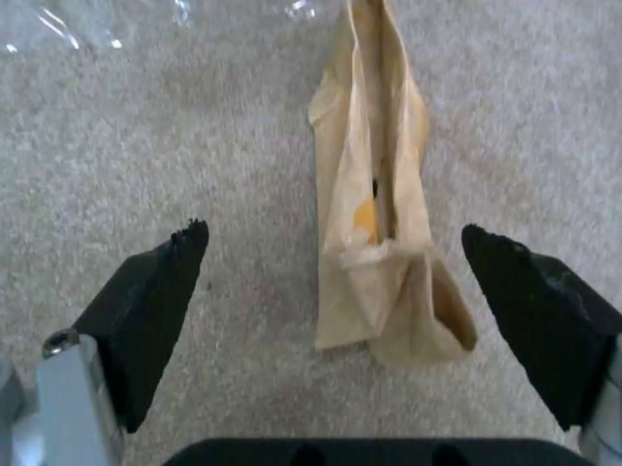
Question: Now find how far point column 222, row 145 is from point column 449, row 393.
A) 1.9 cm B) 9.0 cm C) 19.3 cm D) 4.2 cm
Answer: C

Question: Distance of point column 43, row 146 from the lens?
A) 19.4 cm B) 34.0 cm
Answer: A

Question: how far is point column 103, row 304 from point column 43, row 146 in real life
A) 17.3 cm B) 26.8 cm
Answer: A

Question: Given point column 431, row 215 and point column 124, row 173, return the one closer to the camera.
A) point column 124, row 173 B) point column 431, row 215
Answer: A

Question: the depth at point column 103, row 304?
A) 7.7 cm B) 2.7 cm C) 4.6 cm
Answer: A

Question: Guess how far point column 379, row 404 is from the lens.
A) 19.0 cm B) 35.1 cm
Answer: A

